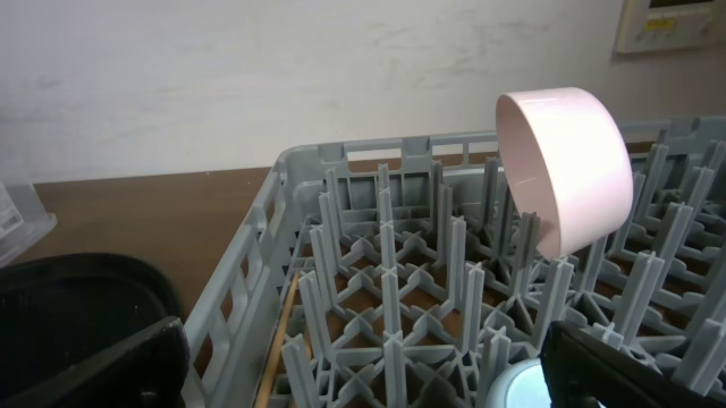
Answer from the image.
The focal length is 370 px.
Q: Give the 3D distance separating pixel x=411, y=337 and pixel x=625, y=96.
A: 54.5 cm
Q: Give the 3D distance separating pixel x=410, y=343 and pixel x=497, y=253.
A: 13.5 cm
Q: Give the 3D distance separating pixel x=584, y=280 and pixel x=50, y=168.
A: 85.5 cm
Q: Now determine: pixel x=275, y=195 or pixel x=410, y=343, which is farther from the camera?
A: pixel x=275, y=195
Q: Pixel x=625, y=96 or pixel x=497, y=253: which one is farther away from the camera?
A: pixel x=625, y=96
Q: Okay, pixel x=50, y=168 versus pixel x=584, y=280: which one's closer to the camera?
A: pixel x=584, y=280
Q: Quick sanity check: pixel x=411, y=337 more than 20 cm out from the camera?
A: yep
